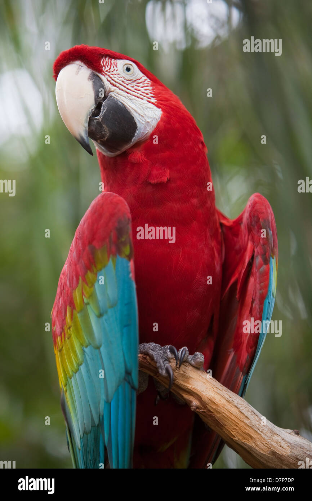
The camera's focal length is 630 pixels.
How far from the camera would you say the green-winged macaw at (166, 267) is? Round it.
Roughly 66 cm from the viewpoint.
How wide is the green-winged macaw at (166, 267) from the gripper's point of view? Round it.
Roughly 23 cm.
